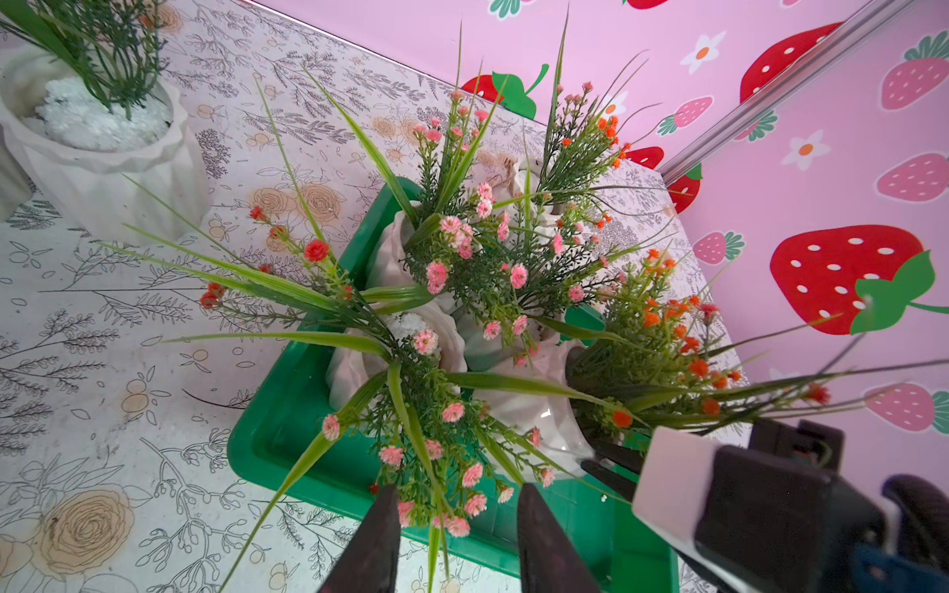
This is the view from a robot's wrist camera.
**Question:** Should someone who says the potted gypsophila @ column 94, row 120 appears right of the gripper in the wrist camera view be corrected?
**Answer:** Yes

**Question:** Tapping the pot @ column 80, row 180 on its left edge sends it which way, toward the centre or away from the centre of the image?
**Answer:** Toward the centre

